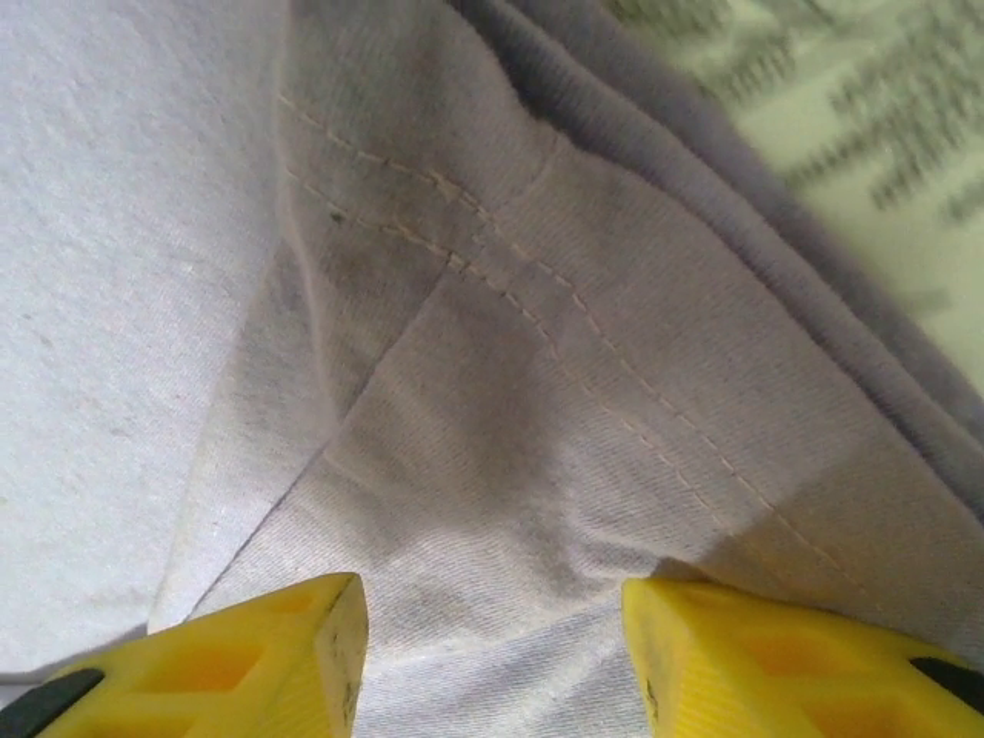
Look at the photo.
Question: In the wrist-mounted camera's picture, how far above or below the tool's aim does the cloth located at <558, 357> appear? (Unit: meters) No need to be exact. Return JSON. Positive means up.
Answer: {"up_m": 0.04}

